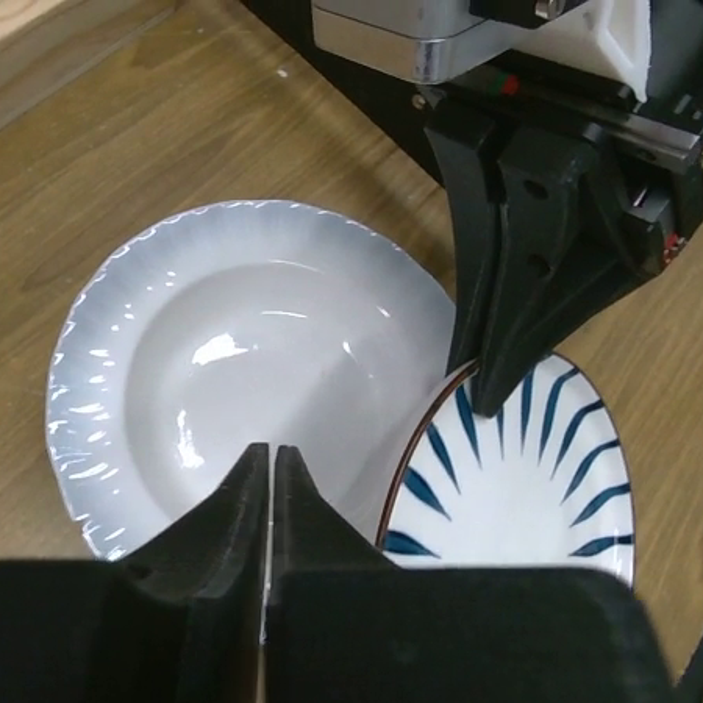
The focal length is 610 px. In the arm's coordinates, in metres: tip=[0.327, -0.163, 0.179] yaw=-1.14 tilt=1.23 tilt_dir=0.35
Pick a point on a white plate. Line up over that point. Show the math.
White plate: pixel (252, 321)
Spot straight below the gripper: (217, 531)
Gap right in the picture ≈ 0.010 m
Gap up in the picture ≈ 0.100 m
Picture right, in the arm's axes = (cos(yaw), sin(yaw)) = (cos(-1.14), sin(-1.14)) = (0.418, -0.909)
Picture up, in the arm's axes = (-sin(yaw), cos(yaw)) = (0.909, 0.418)
Move = gap right × picture right + gap up × picture up = 0.010 × (0.418, -0.909) + 0.100 × (0.909, 0.418) = (0.095, 0.033) m
New position = tip + move = (0.327, -0.163) + (0.095, 0.033) = (0.422, -0.130) m
Length of the move = √(0.095² + 0.033²) = 0.101 m
Lined up before the move (within 0.02 m)? 0.101 ≥ 0.02, so no
